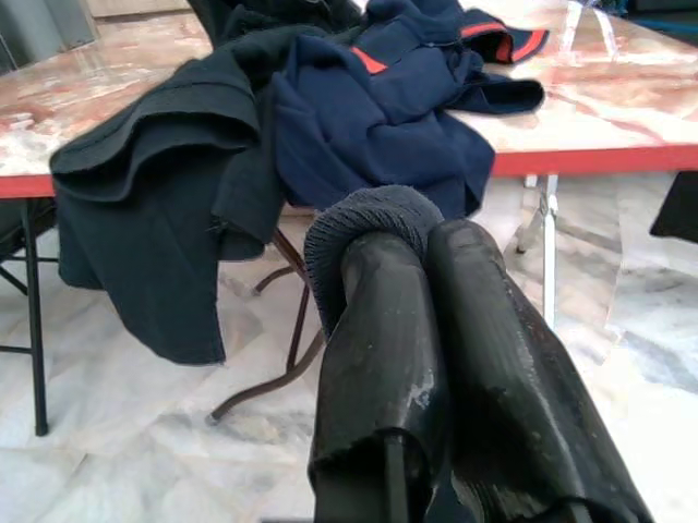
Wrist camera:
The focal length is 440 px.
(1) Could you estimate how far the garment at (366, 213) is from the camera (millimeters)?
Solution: 92 millimeters
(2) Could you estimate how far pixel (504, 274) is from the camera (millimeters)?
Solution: 76 millimeters
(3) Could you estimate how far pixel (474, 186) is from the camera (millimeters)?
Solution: 303 millimeters
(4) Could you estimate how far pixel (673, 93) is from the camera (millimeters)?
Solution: 359 millimeters
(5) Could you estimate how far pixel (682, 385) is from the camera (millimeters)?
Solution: 884 millimeters
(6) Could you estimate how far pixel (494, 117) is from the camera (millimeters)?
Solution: 346 millimeters
